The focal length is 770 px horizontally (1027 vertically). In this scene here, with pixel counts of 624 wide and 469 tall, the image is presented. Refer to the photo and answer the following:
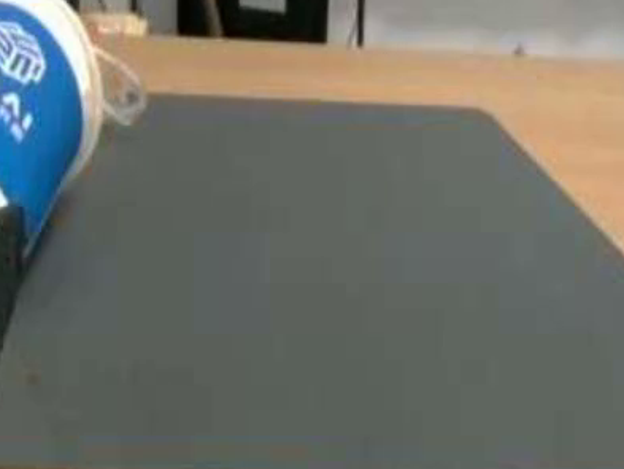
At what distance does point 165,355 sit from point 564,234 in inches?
8.38

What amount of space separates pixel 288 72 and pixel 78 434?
18.90 inches

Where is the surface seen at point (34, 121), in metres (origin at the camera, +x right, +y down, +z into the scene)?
(-0.114, -0.035, 0.312)

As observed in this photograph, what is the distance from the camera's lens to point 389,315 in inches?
11.95

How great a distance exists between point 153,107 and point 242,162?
0.12 metres

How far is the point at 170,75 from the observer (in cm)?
65.0

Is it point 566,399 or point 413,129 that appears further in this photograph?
point 413,129

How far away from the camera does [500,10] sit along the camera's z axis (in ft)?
9.53

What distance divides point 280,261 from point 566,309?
0.391ft

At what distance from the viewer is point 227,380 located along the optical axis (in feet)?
0.84

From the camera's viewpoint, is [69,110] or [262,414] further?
[69,110]

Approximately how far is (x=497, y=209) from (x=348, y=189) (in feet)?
0.26

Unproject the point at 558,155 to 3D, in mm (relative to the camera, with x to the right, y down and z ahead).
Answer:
(156, -38, 500)

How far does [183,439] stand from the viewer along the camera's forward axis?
229mm

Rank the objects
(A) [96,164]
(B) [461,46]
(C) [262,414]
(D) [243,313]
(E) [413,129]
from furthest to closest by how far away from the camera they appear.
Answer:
(B) [461,46], (E) [413,129], (A) [96,164], (D) [243,313], (C) [262,414]

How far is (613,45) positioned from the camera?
2.96 metres

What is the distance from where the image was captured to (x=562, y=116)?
0.59 meters

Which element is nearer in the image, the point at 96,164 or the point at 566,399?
the point at 566,399

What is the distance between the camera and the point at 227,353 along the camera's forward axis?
0.895 ft

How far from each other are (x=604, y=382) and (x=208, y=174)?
9.15 inches

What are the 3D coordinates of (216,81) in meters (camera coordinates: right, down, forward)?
(-0.078, -0.094, 0.630)

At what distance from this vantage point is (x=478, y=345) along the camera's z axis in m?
0.29

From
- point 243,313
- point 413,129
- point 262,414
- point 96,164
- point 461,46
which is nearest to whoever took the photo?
point 262,414
